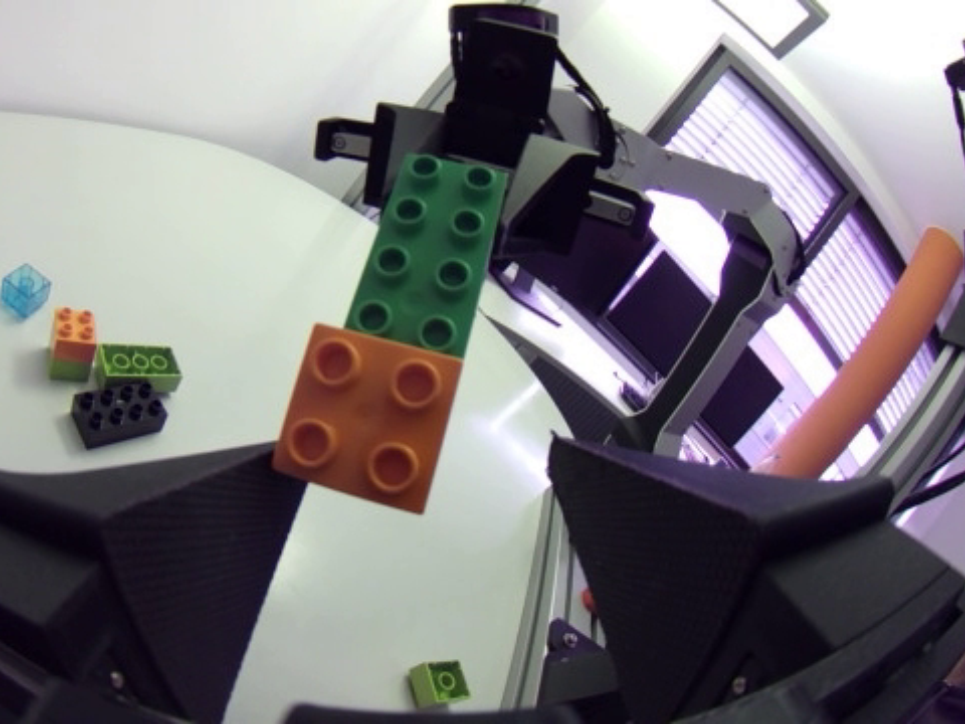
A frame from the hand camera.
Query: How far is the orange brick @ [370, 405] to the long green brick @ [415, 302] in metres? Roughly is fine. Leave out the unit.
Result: 0.03
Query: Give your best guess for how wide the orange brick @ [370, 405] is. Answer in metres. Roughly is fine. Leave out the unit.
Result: 0.03
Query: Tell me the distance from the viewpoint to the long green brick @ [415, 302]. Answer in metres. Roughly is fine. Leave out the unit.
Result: 0.11
